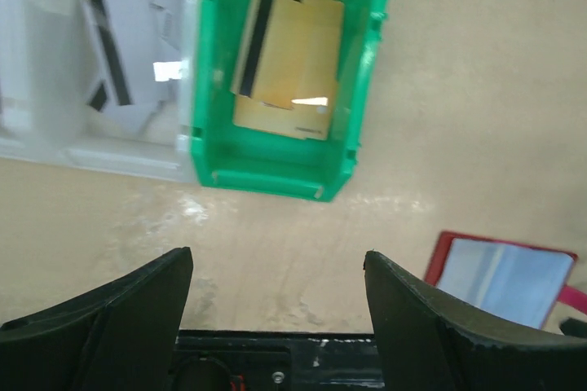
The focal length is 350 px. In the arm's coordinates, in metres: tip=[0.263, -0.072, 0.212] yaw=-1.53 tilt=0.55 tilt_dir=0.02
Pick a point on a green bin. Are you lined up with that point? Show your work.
Green bin: at (250, 160)
Spot straight below the gripper: (281, 171)
Error right in the picture: about -0.029 m
Error up in the picture: about 0.006 m
Picture right, in the arm's axes = (cos(yaw), sin(yaw)) = (cos(-1.53), sin(-1.53)) = (0.041, -0.999)
Picture up, in the arm's axes = (-sin(yaw), cos(yaw)) = (0.999, 0.041)
Move = error right * picture right + error up * picture up = -0.029 * (0.041, -0.999) + 0.006 * (0.999, 0.041) = (0.005, 0.029) m
Goal = tip + move = (0.263, -0.072) + (0.005, 0.029) = (0.268, -0.043) m
Length of the move = sqrt(0.005^2 + 0.029^2) = 0.029 m
Lined up (within 0.02 m)? 0.029 >= 0.02, so no
